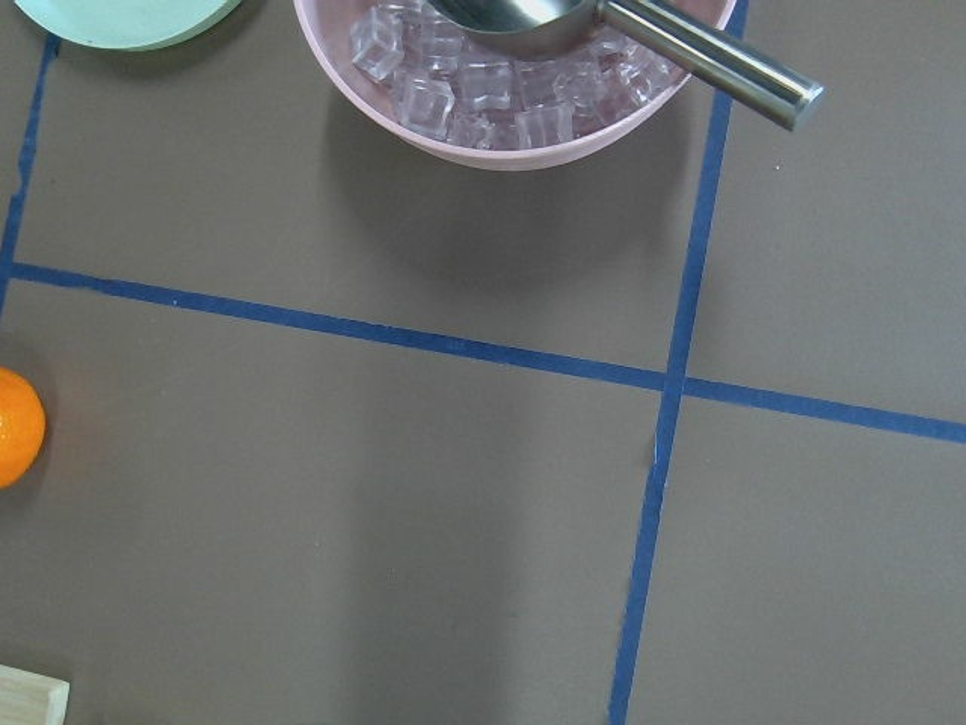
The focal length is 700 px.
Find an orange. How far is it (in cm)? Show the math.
Pixel: (21, 411)
Edge pixels: (22, 378), (22, 475)
Apparent span = 475 - 378 = 97 px
Real span ≈ 5.5 cm
Depth = focal length · real span / apparent span = 700 · 5.5 / 97 = 39.7 cm
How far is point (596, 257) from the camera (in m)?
0.38
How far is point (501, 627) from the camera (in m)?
0.38
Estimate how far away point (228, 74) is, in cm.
41.2
